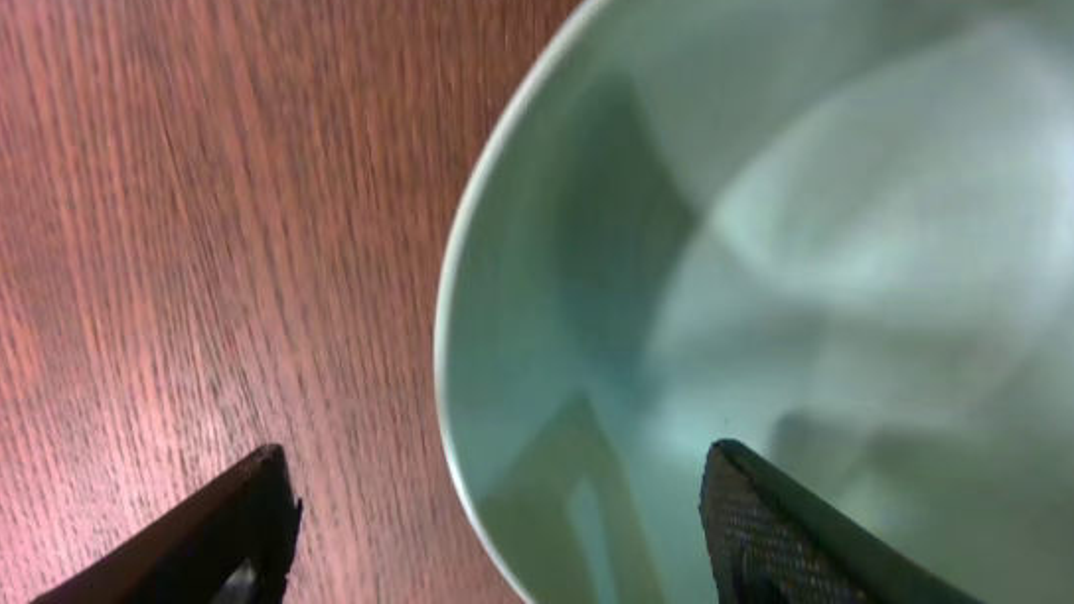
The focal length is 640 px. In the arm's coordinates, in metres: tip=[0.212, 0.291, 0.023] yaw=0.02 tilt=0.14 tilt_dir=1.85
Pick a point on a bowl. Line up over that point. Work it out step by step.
Bowl: pixel (790, 249)
Spot straight below the gripper: (507, 365)
Offset right in the image ≈ 0.052 m
Offset up in the image ≈ 0.026 m
Image right, in the arm's axes = (cos(yaw), sin(yaw)) = (cos(0.02), sin(0.02)) = (1.000, 0.020)
Image up, in the arm's axes = (-sin(yaw), cos(yaw)) = (-0.020, 1.000)
Move = offset right * image right + offset up * image up = 0.052 * (1.000, 0.020) + 0.026 * (-0.020, 1.000) = (0.051, 0.027) m
Target = tip + move = (0.212, 0.291) + (0.051, 0.027) = (0.263, 0.318) m
Distance to move = sqrt(0.051^2 + 0.027^2) = 0.058 m
Already lined up (within 0.02 m)? 0.058 >= 0.02, so no
